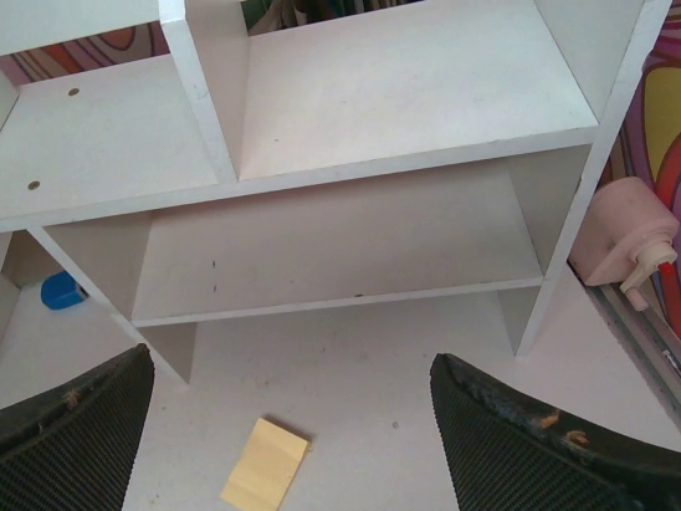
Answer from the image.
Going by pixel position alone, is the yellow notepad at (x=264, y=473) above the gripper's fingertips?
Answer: no
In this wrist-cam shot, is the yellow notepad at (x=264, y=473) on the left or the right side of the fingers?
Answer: left
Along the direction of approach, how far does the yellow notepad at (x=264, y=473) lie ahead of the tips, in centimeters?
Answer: approximately 7.6 cm
